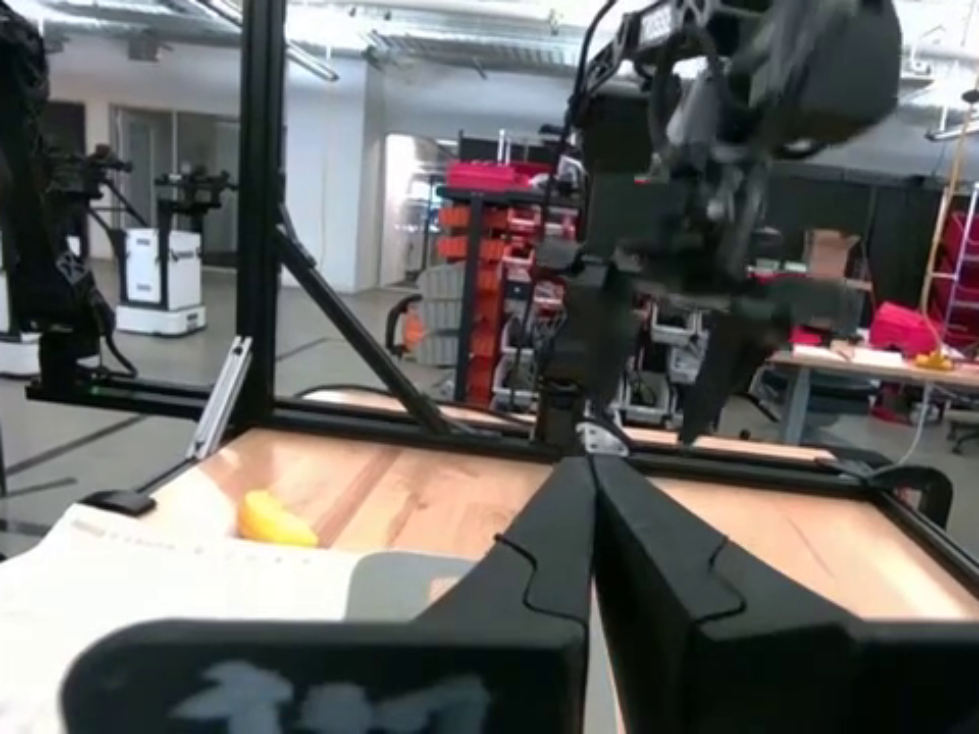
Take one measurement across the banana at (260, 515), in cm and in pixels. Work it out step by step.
Real size ≈ 5.3 cm
Endpoints: (237, 513), (304, 520)
Apparent size = √((304 - 237)² + (520 - 513)²) = 67 px
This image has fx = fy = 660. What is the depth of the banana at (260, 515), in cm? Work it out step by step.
Depth = focal length · real size / apparent size = 660 · 5.3 / 67 = 52.2 cm
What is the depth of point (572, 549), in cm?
7.0
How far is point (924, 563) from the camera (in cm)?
57.6
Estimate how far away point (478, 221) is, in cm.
248.8
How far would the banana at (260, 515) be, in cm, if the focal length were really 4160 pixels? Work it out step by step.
Depth = focal length · real size / apparent size = 4160 · 5.3 / 67 = 329.1 cm
